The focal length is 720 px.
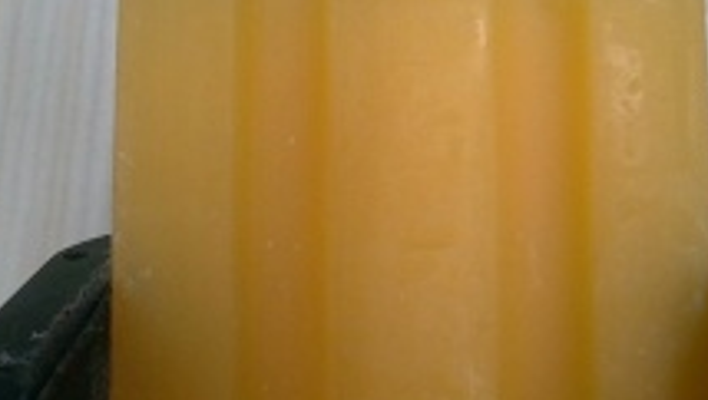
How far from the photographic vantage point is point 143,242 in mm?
77

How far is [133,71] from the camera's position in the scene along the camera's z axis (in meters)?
0.078

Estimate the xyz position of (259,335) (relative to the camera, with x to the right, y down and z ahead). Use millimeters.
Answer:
(-10, 15, 76)

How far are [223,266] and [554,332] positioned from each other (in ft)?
0.117

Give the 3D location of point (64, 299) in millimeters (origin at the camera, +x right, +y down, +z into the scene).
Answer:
(-31, 11, 76)

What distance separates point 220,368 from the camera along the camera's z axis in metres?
0.076

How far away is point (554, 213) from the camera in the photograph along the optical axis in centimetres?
7.7

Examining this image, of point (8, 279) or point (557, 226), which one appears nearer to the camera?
point (557, 226)

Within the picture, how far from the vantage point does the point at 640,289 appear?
7.7cm

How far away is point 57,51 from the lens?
20.3 cm

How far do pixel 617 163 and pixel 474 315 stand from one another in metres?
0.022

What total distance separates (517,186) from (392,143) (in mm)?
14

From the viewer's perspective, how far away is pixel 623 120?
7.8cm

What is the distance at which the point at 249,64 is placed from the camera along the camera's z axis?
0.257ft

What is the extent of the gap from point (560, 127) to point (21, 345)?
0.059 meters

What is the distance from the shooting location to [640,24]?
7.9 centimetres

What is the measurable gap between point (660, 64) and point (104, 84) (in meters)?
0.161

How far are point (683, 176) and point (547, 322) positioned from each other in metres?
0.022

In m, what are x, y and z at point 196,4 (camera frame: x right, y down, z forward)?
(-0.017, -0.021, 0.079)

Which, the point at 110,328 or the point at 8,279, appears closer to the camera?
the point at 110,328

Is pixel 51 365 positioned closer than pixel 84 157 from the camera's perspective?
Yes
